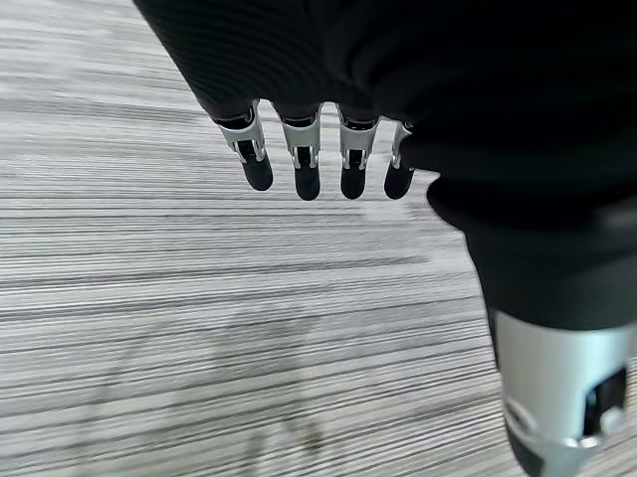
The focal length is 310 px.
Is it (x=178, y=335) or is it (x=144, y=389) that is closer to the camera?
(x=144, y=389)

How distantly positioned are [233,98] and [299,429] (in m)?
0.239

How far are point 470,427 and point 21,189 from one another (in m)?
0.503

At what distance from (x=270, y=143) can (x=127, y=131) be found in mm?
186

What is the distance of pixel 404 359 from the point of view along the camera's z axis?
0.990ft

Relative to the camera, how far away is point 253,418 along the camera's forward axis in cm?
24.2

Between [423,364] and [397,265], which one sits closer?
[423,364]

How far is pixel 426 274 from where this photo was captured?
373 millimetres

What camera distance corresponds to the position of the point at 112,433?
0.713 ft

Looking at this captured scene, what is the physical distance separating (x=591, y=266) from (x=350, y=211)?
1.185 ft

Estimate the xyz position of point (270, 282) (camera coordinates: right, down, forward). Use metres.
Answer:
(-0.057, 0.028, 0.320)

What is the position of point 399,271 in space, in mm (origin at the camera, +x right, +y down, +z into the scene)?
(88, 19, 368)

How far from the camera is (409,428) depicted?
26.3 cm

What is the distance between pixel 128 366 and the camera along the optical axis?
24.6 cm

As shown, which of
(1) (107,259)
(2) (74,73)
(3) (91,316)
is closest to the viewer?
(3) (91,316)

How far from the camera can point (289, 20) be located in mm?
62

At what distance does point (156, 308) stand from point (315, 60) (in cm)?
27.1

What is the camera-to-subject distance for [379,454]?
0.246m

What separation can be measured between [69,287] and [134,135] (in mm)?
234

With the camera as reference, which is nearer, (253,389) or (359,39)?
(359,39)

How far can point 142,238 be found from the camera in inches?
12.58

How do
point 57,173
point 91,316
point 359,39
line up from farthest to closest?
point 57,173
point 91,316
point 359,39

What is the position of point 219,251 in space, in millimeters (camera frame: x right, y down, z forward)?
(-113, -4, 330)
